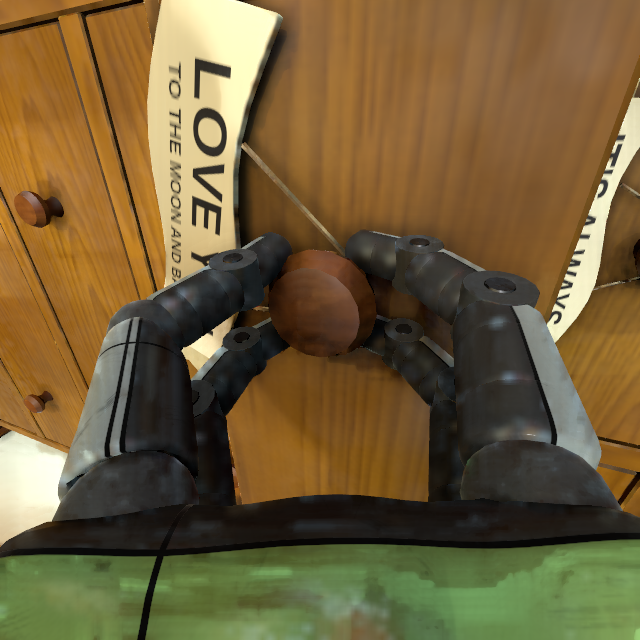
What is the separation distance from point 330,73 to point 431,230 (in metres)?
0.068

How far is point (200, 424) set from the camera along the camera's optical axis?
0.093 metres

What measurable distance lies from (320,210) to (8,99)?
49.3 centimetres

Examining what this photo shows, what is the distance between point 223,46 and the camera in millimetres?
113

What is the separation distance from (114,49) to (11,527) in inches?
38.44

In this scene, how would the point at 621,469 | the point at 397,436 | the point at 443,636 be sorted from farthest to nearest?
the point at 621,469, the point at 397,436, the point at 443,636

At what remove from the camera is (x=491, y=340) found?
6.1cm

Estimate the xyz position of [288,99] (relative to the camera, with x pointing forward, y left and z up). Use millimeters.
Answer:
(120, 12, 86)

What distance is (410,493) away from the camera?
19.1 cm

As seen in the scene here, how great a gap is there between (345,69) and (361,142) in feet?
0.078

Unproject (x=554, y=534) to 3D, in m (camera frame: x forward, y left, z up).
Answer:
(0.031, -0.024, -0.022)

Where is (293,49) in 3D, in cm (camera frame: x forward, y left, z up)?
(11.2, 1.0, 9.9)

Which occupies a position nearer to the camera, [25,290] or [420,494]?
[420,494]

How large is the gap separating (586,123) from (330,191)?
85 millimetres

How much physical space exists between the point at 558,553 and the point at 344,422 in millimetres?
161

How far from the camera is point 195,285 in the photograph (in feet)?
0.291

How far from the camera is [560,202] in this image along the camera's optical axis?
0.343ft

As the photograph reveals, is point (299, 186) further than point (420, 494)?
No

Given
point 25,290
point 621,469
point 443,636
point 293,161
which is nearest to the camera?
point 443,636

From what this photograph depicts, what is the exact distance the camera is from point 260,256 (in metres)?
0.107

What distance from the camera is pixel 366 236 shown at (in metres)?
0.114

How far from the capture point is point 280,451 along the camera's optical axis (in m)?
0.219

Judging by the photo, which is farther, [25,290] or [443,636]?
[25,290]
